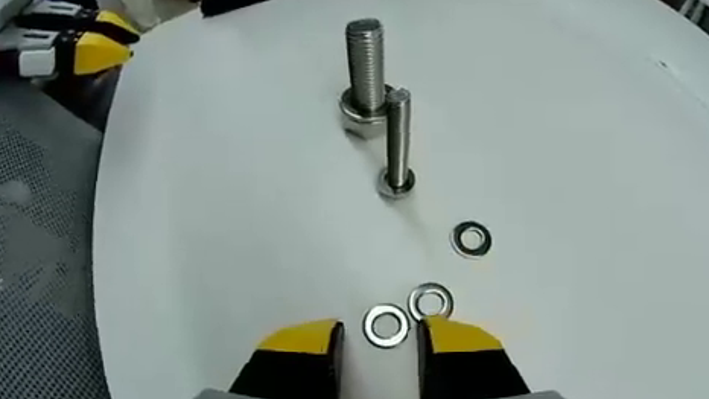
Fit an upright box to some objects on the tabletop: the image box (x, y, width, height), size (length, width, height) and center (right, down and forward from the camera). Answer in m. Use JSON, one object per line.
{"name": "silver metal bolt", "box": [377, 88, 38, 112], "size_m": [0.017, 0.010, 0.059], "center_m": [0.018, -0.021, 0.139]}

